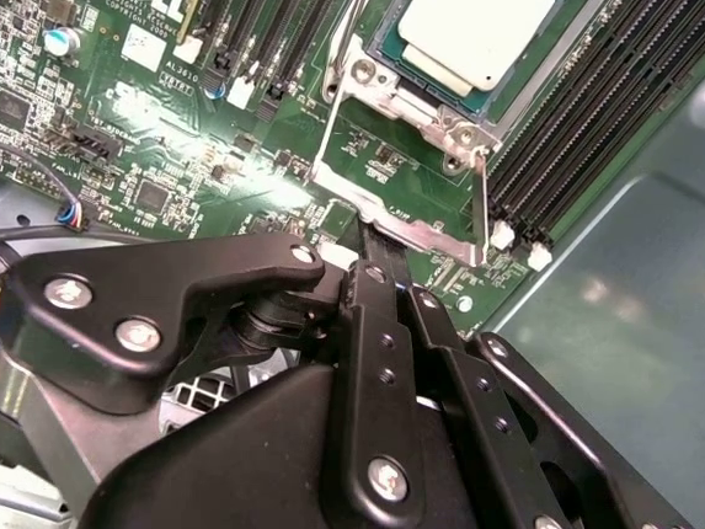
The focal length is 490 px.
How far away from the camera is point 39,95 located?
0.581 feet

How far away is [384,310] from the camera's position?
0.113m

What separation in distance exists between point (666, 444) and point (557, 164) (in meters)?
0.110

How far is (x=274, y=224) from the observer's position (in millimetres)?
208

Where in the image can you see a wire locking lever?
[485, 214]

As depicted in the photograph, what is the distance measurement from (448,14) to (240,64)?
7.3cm

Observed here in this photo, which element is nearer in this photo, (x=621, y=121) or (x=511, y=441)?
(x=511, y=441)

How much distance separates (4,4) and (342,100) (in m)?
0.120

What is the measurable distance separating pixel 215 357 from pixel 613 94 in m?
0.175

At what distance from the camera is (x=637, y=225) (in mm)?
188

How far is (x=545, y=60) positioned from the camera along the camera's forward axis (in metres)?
0.181

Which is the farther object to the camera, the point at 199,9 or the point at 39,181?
the point at 39,181

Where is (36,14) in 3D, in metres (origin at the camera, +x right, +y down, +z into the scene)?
(-0.110, -0.087, 0.164)

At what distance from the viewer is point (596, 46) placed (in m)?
0.180

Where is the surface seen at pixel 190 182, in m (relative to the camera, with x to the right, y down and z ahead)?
(-0.067, -0.034, 0.198)

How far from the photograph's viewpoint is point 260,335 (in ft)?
0.374

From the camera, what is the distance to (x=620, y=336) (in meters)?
0.173

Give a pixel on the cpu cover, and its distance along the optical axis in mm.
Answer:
[443,118], 186 mm
